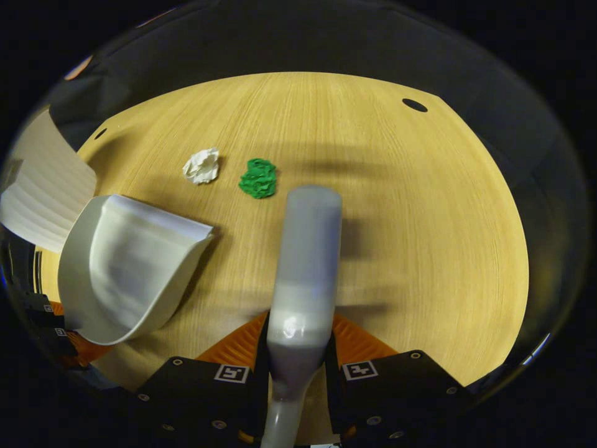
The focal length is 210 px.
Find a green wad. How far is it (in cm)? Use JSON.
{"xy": [258, 178], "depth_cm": 18.0}
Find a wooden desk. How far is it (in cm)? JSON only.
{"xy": [417, 205], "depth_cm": 17.2}
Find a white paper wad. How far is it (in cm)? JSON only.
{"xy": [201, 165], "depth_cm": 18.7}
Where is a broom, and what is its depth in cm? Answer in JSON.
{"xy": [305, 267], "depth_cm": 11.0}
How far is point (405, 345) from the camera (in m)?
0.132
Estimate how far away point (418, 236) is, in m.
0.162
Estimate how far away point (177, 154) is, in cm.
23.0
